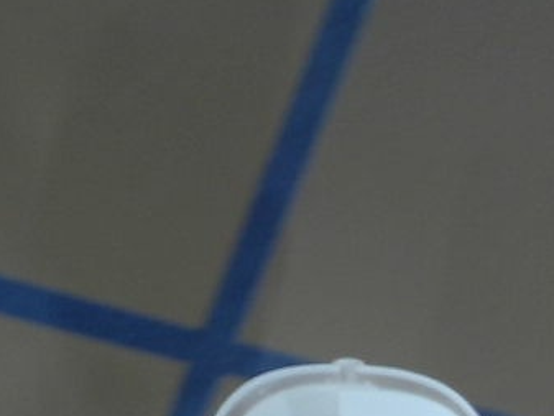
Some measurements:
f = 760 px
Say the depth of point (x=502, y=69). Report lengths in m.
Measured from the camera, point (x=502, y=69) is 0.211 m away.
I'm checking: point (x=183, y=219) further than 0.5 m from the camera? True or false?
False
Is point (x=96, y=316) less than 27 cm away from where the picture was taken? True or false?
True
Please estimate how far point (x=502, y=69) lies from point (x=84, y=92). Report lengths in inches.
A straight line from point (x=502, y=69) to point (x=84, y=92) would be 4.4 in long.
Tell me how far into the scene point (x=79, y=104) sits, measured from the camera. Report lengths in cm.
From where the picture was taken, point (x=79, y=104) is about 19.6 cm away.
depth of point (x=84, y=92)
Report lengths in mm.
In this image, the depth of point (x=84, y=92) is roughly 196 mm.
